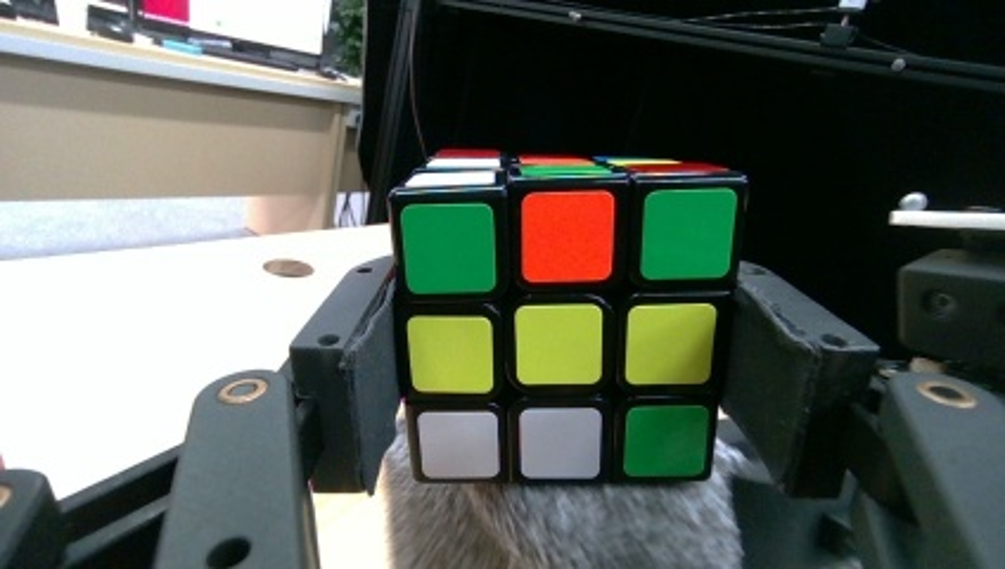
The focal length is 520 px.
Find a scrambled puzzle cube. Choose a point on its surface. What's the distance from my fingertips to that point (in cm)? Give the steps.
Where the fingertips would meet: pixel (545, 318), depth ≈ 11.4 cm
Scrambled puzzle cube: pixel (567, 257), depth ≈ 8.9 cm
Ahead = object depth − fingertip depth = 8.9 − 11.4 = -2.5 cm
Right of the fingertips ≈ 0.2 cm
Down from the fingertips ≈ -1.2 cm
Distance = √(ahead² + right² + down²) = √((-2.5)² + 0.2² + (-1.2)²) = 2.8 cm
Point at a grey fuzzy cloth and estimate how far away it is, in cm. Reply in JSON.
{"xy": [574, 515], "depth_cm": 10.5}
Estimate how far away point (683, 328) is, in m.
0.091
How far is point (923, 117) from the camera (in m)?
0.928
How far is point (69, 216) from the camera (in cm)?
133.9
